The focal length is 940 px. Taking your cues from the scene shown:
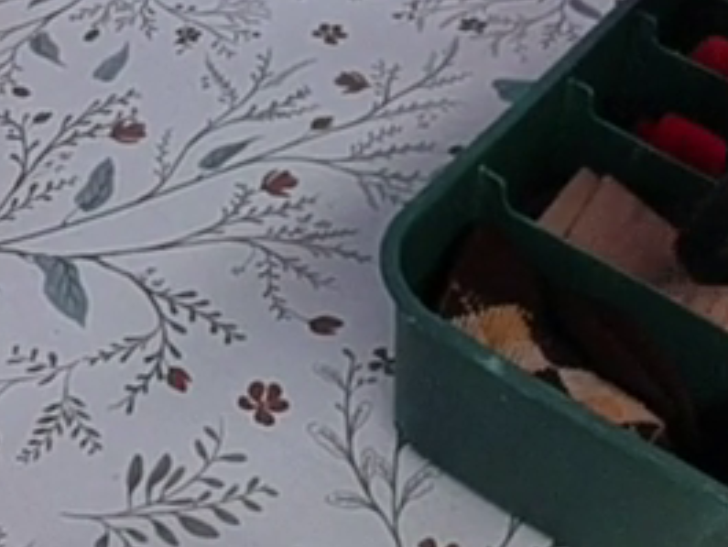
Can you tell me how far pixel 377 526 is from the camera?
0.291 m

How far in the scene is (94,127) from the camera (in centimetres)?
40.3

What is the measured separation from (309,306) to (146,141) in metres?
0.114

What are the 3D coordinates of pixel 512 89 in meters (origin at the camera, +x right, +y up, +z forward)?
(0.071, 0.087, 0.436)

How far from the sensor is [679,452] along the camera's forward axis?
26.5cm

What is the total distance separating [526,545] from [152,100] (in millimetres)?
256

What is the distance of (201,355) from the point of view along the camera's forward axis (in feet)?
1.081

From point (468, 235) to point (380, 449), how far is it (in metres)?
0.079

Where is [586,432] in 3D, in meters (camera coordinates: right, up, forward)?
(0.055, -0.040, 0.227)

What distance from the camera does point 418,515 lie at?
0.294 metres

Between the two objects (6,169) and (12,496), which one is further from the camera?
(6,169)

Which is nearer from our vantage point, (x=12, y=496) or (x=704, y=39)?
(x=12, y=496)

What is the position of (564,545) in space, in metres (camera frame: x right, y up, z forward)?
(0.063, -0.087, 0.285)

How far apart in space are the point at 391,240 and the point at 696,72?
166 millimetres

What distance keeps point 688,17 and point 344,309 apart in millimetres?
199

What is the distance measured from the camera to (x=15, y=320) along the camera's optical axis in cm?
33.3

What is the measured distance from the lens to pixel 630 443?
22.3 cm

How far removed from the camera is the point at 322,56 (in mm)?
443

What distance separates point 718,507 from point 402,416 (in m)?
0.108

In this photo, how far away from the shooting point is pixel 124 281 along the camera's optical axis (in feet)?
1.144
